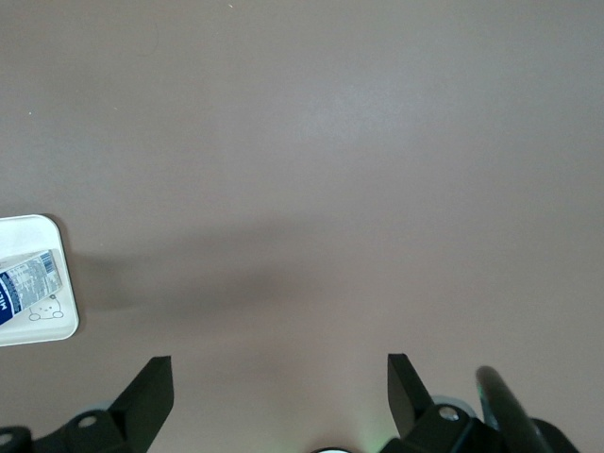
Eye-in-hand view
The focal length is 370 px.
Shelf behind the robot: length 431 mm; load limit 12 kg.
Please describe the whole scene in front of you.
Most of the view is a plain, slightly shiny greyish-brown surface with soft shadows on it. At the left edge, partly cut off, is a white tray with rounded corners and a small cartoon animal drawn on it, and a white package with blue printing lies on top. Your black gripper fingers reach in from the bottom, open and holding nothing.
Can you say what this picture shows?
A mostly bare greyish-brown surface with a white tray holding a blue and white printed package at the left edge, and black gripper fingers at the bottom.
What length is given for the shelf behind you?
431 mm
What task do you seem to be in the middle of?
It looks like a pick-and-place task involving a printed package and a white tray, though the exact goal isn't clear.
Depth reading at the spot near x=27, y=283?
54.4 cm
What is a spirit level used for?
It is used to check whether a surface is perfectly horizontal or vertical.
